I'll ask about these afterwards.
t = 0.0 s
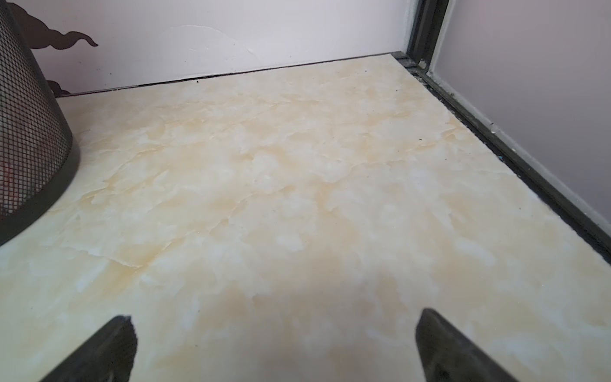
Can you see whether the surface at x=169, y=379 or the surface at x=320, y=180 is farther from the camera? surface at x=320, y=180
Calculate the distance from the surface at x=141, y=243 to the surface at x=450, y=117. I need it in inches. 13.1
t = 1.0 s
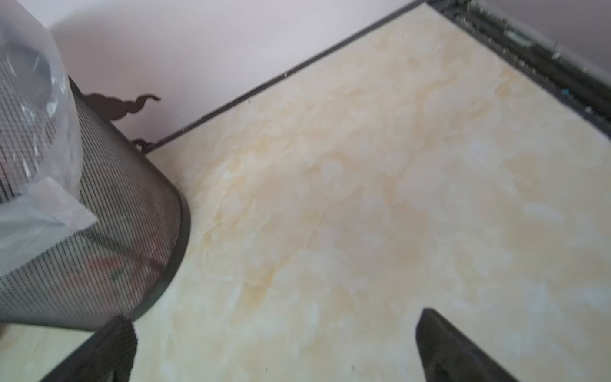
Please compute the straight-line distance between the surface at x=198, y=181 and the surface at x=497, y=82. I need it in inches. 14.6
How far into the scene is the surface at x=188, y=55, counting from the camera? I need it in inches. 16.6
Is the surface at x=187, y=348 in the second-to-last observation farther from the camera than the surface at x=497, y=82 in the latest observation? No.
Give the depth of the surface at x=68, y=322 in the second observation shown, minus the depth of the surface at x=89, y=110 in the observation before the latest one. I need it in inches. -2.6
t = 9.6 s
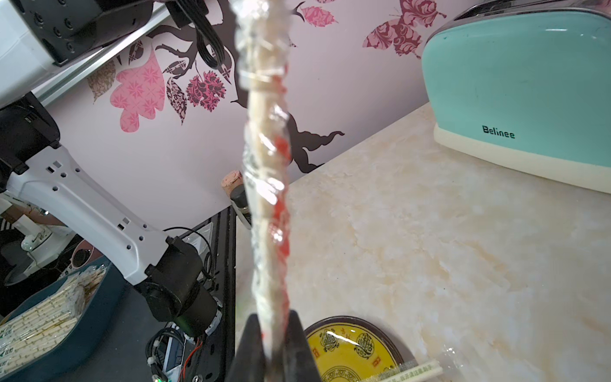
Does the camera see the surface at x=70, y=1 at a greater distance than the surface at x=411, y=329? No.
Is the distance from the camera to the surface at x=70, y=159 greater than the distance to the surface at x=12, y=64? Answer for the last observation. Yes.
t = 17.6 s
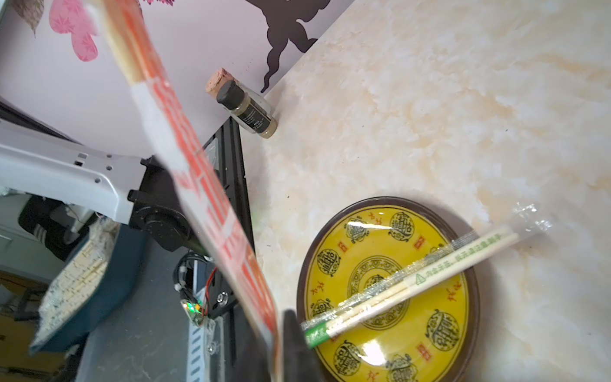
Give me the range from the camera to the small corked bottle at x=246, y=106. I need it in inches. 17.6
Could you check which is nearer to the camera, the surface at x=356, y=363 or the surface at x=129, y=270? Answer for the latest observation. surface at x=356, y=363
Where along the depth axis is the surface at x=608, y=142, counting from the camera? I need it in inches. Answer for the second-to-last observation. 12.5
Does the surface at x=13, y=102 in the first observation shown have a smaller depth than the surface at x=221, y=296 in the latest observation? Yes.
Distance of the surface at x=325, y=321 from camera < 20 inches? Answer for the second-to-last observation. Yes.
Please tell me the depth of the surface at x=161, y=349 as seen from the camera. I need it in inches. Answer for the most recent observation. 16.7
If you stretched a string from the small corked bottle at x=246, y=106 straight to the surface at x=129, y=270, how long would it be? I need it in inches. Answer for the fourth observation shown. 15.5
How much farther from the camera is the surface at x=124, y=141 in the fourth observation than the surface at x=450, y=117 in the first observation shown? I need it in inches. 11.2
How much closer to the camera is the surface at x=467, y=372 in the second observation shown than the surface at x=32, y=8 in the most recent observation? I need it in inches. 13.6
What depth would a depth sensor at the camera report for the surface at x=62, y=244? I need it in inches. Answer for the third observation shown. 41.6
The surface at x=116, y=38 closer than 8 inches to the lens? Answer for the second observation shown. No.
